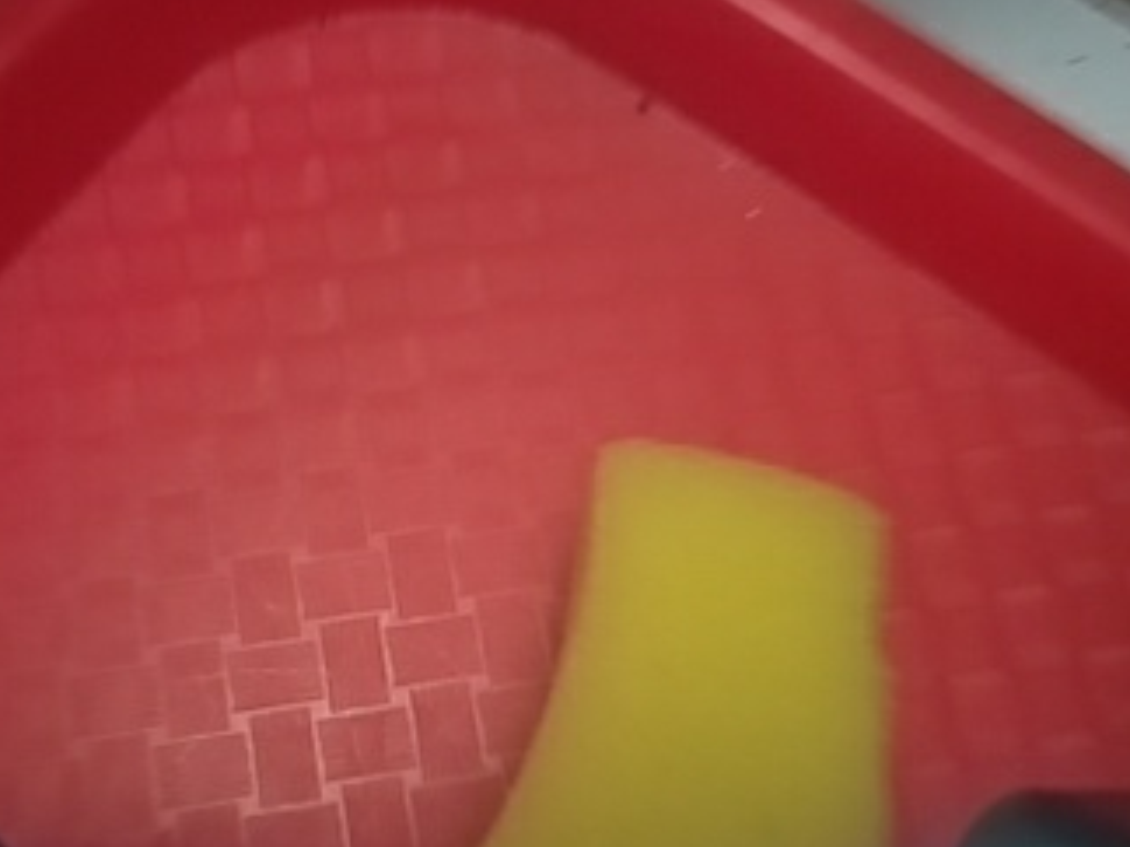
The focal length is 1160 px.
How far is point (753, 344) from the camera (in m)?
0.132
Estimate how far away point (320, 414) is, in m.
0.127
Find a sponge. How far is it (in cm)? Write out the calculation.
Position in the image: (697, 803)
Opposite edges: (498, 817), (890, 817)
Apparent span = 890 - 498 = 392 px
Actual span ≈ 3.2 cm
Distance = focal length × actual span / apparent span = 1160 × 3.2 / 392 = 9.5 cm
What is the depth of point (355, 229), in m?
0.134
